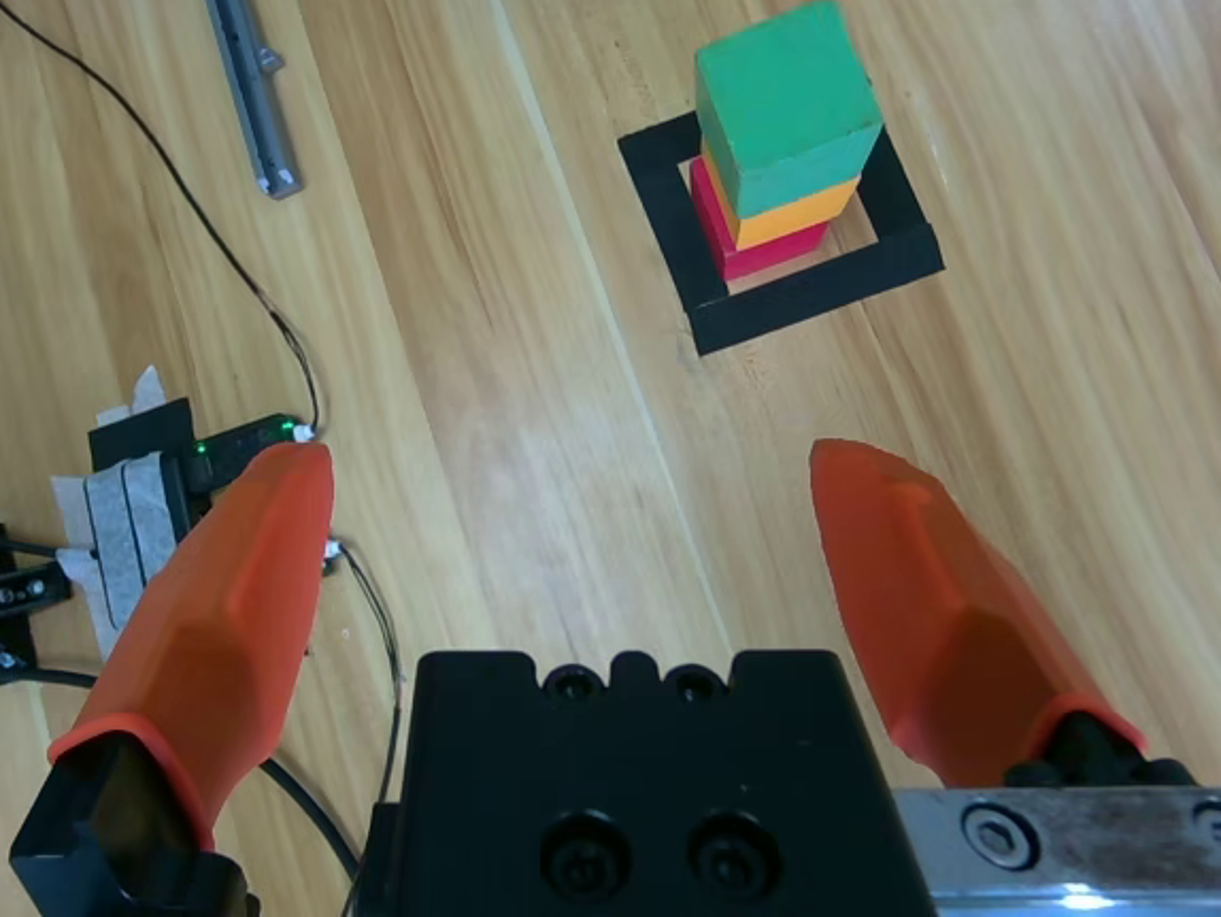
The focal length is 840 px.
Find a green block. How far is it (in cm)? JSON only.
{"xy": [788, 113], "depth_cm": 22.8}
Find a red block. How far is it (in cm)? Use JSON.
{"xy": [737, 262], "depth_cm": 32.4}
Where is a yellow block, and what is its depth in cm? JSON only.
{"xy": [817, 209], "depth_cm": 28.0}
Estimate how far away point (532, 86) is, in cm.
36.9
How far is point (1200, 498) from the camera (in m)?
0.304
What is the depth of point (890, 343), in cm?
33.0
